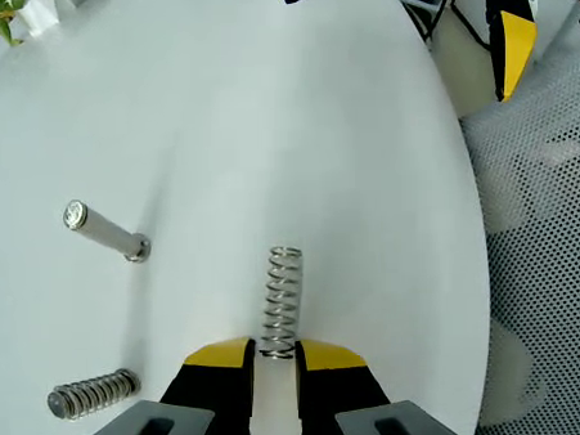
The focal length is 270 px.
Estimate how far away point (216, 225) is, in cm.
14.0
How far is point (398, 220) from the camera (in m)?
0.138
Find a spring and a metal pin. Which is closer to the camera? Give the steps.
Spring: at (284, 286), depth ≈ 12.5 cm
Metal pin: at (81, 219), depth ≈ 8.4 cm
Depths: 8.4 < 12.5
Closer to the camera: metal pin
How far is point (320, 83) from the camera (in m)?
0.171
